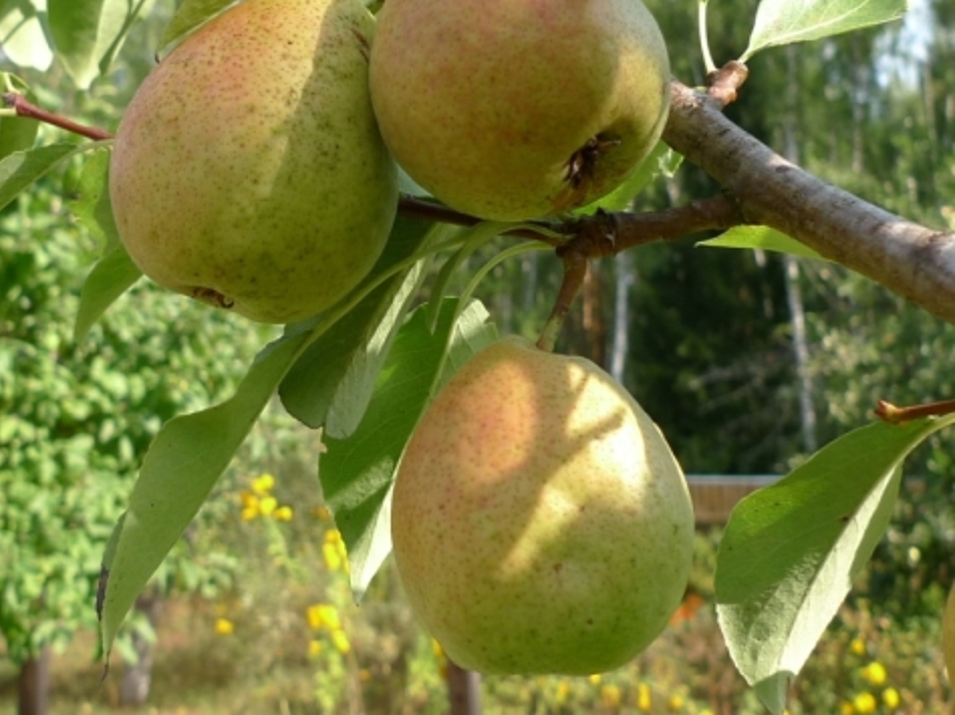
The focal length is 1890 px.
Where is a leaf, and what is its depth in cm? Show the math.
Pixel: (184, 478)
Edge pixels: (103, 651), (297, 333)
Apparent span = sqrt((297 - 103)**2 + (651 - 333)**2) = 373 px
Actual span ~ 8.5 cm
Distance = focal length * actual span / apparent span = 1890 * 8.5 / 373 = 43.1 cm
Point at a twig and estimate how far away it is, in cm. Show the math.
Pixel: (51, 117)
Edge pixels: (3, 99), (113, 137)
Apparent span = sqrt((113 - 3)**2 + (137 - 99)**2) = 116 px
Actual span ~ 3.1 cm
Distance = focal length * actual span / apparent span = 1890 * 3.1 / 116 = 50.5 cm
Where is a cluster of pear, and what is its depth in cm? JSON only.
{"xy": [492, 146], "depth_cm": 38.5}
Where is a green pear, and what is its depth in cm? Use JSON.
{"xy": [258, 160], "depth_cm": 39.1}
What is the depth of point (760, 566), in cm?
45.9
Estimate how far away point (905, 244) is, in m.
0.384
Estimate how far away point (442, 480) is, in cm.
40.8
